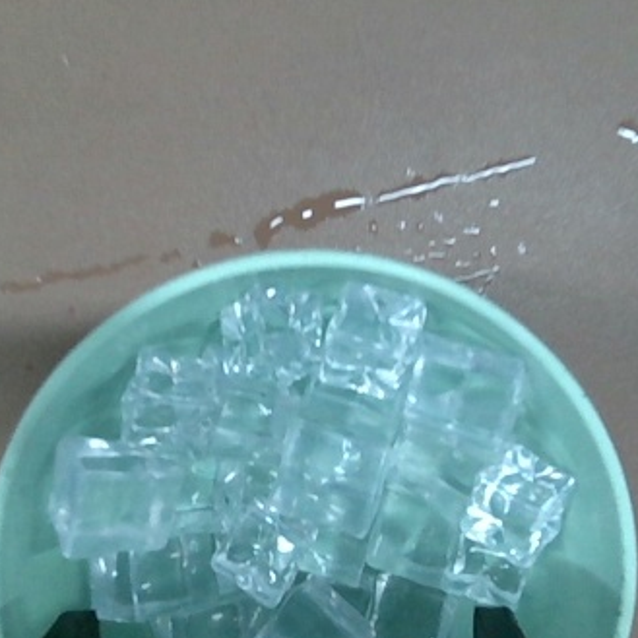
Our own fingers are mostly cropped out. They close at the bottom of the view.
| the ice at (303, 512) distance along gripper axis | 16 millimeters. |
| distance camera to the pale green bowl at (24, 476) | 153 millimeters. |
| up/down move to align with the pale green bowl at (24, 476) (tool frame) | Up 37 millimeters. |
| the ice at (303, 512) above/below tool axis (wrist cam) | Up 22 millimeters. |
| lateral move to align with the ice at (303, 512) | Right 3 millimeters. |
| lateral move to align with the pale green bowl at (24, 476) | Left 53 millimeters. |
